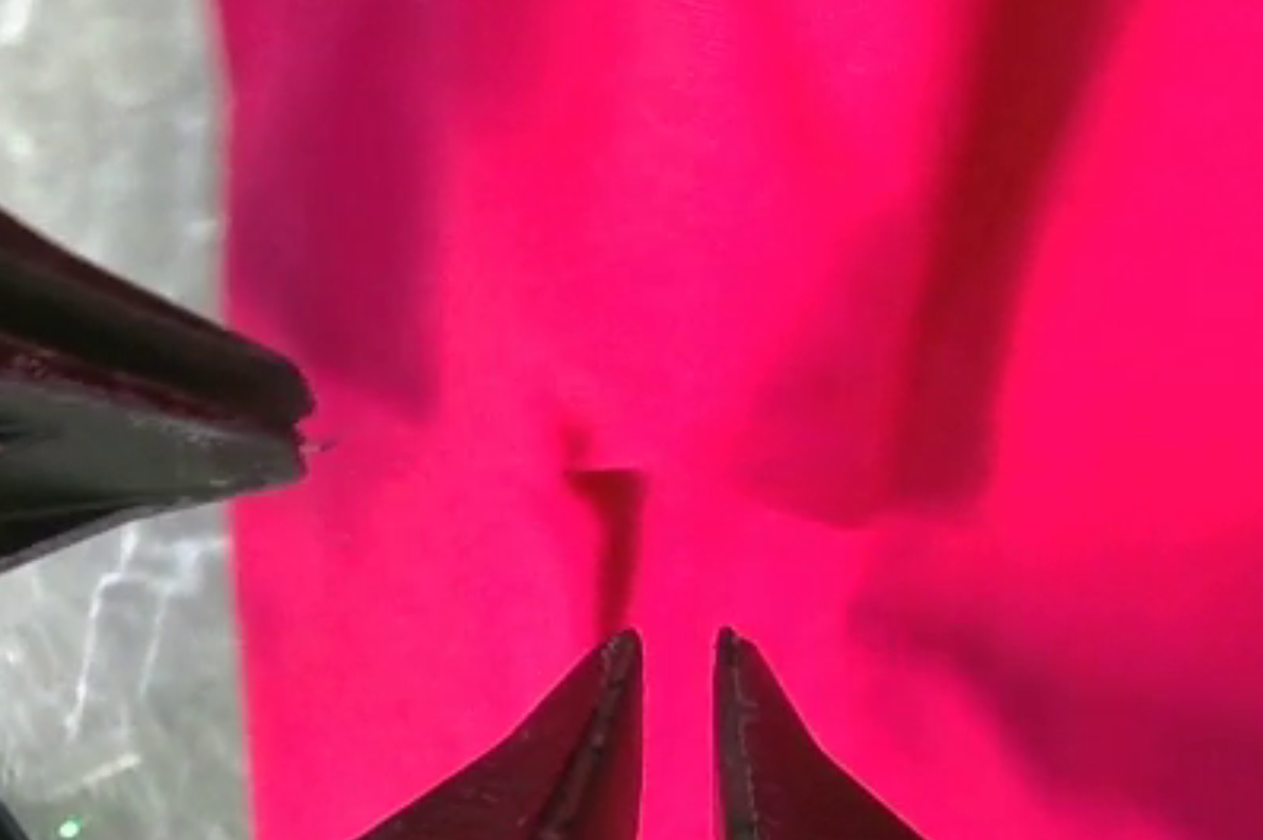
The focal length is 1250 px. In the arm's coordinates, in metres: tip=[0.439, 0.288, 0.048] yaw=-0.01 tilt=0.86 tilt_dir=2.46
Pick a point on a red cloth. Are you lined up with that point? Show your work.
Red cloth: pixel (1057, 243)
Where the gripper would land if lowered vertically: (822, 594)
Gap right in the image ~ 0.030 m
Gap up in the image ~ 0.050 m
Image right, in the arm's axes = (cos(yaw), sin(yaw)) = (cos(-0.01), sin(-0.01)) = (1.000, -0.010)
Image up, in the arm's axes = (-sin(yaw), cos(yaw)) = (0.010, 1.000)
Move = gap right * image right + gap up * image up = 0.030 * (1.000, -0.010) + 0.050 * (0.010, 1.000) = (0.030, 0.050) m
Goal = tip + move = (0.439, 0.288) + (0.030, 0.050) = (0.469, 0.338) m
Length of the move = sqrt(0.030**2 + 0.050**2) = 0.058 m
Lined up (within 0.02 m)? 0.058 >= 0.02, so no
